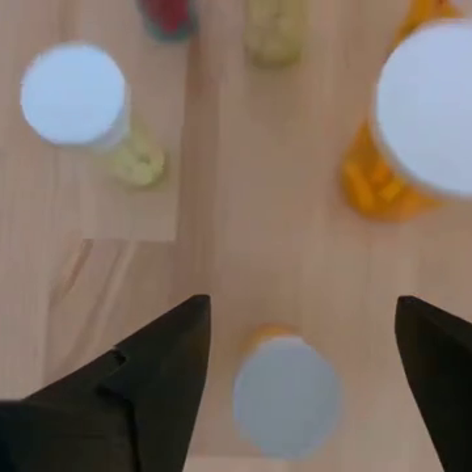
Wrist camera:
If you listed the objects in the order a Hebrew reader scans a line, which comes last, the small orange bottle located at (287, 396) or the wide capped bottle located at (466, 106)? The small orange bottle.
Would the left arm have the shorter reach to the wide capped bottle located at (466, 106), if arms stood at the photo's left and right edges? No.
